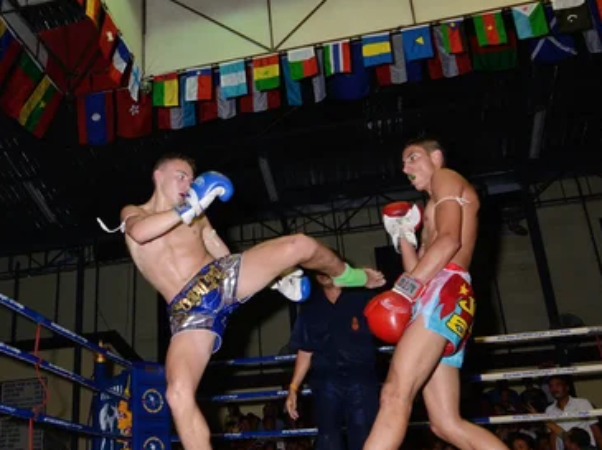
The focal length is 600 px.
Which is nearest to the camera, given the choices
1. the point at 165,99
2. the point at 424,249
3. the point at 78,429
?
the point at 424,249

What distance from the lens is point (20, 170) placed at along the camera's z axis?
9.00m

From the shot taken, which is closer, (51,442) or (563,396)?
(563,396)

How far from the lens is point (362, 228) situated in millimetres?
12393

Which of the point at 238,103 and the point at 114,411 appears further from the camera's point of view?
the point at 238,103

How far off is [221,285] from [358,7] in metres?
4.68

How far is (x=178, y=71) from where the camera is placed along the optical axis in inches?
241

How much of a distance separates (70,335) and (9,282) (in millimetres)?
11164

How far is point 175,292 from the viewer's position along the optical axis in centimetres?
222

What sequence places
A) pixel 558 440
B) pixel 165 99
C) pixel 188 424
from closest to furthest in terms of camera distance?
pixel 188 424
pixel 558 440
pixel 165 99

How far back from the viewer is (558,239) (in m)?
11.9

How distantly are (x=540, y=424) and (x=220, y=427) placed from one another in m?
5.95

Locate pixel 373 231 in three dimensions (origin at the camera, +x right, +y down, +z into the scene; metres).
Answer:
(1.47, 0.16, 12.31)

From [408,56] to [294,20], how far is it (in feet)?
4.04

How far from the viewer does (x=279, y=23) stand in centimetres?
618

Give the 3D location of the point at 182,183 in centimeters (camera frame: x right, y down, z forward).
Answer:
(-48, -16, 244)

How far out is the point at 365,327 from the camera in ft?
10.00

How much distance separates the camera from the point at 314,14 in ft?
20.2

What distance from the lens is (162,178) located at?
245 centimetres

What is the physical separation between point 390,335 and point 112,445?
2595 mm

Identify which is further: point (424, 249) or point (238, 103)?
point (238, 103)

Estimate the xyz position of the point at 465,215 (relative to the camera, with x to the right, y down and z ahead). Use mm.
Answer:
(612, -32, 2264)

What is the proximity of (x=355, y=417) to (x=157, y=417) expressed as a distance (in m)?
1.52
